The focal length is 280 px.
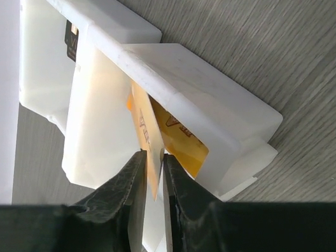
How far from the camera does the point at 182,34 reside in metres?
0.22

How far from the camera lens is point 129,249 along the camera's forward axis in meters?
0.09

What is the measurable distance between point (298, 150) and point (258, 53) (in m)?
0.07

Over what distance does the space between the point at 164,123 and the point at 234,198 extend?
0.274 feet

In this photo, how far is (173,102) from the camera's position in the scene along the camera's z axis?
131mm

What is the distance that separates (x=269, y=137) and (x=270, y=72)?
0.04 meters

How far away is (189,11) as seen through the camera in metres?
0.21

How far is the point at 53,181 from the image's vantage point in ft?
1.68

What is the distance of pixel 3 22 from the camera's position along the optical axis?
1.466 ft

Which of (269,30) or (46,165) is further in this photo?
(46,165)

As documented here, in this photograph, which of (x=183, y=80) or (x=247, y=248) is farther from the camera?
(x=183, y=80)

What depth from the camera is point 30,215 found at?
0.03m

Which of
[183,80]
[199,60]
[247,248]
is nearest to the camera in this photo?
[247,248]

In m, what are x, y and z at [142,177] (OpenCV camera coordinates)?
(-0.012, 0.024, 0.128)

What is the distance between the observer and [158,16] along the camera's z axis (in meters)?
0.23

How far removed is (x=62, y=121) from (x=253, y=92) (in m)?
0.23

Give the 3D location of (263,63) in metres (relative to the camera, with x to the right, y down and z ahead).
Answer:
(0.061, -0.040, 0.178)
